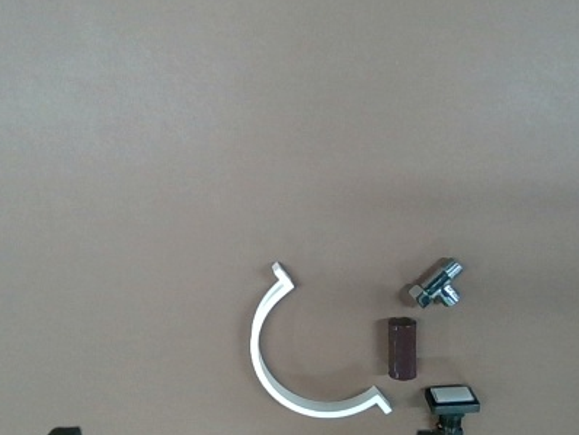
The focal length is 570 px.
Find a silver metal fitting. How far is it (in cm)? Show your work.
Position in the image: (435, 287)
Endpoints: (421, 306), (464, 268)
Size in the image = √((464 - 421)² + (306 - 268)²) = 57 px
True size ≈ 5.8 cm
Depth = focal length × true size / size in the image = 570 × 5.8 / 57 = 58.0 cm
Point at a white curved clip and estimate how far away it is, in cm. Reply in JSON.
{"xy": [316, 409], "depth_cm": 60.9}
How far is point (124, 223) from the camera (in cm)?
57.9
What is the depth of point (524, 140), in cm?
57.3
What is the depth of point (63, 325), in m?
0.599
